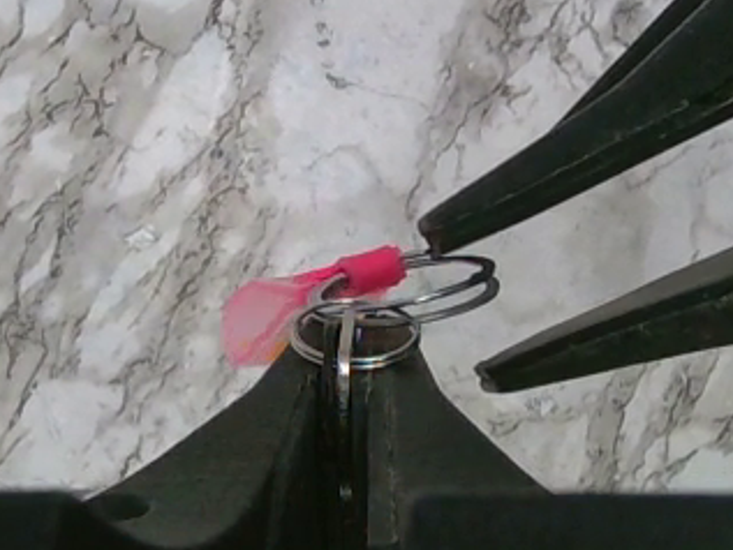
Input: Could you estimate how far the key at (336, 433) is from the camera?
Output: 94 millimeters.
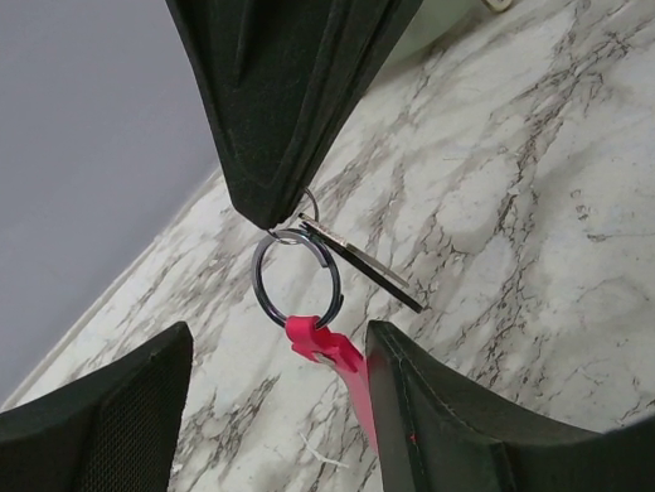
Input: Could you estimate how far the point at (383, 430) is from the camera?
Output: 121 millimeters.
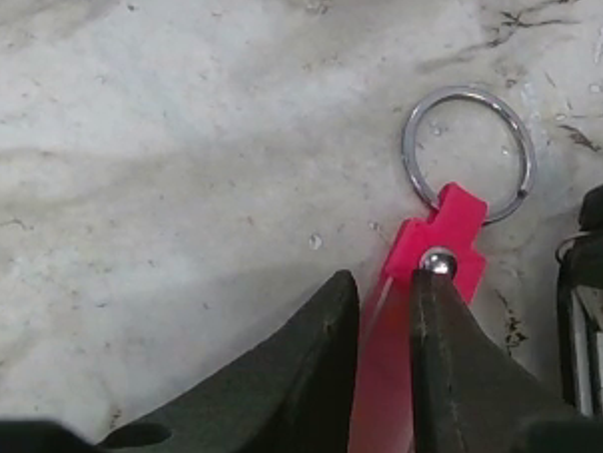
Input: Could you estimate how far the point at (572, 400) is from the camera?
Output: 153 millimeters.
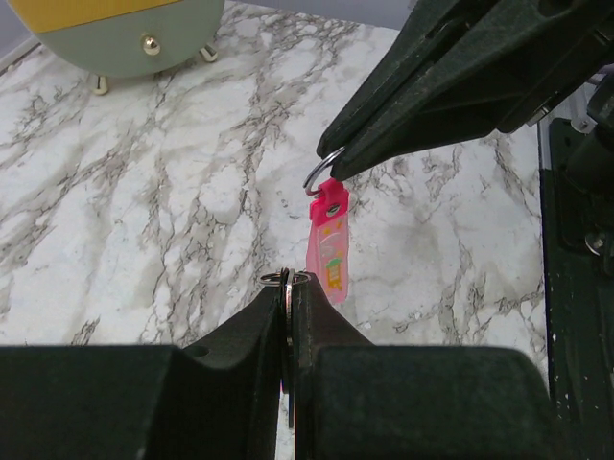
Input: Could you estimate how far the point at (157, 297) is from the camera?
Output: 335 millimeters.
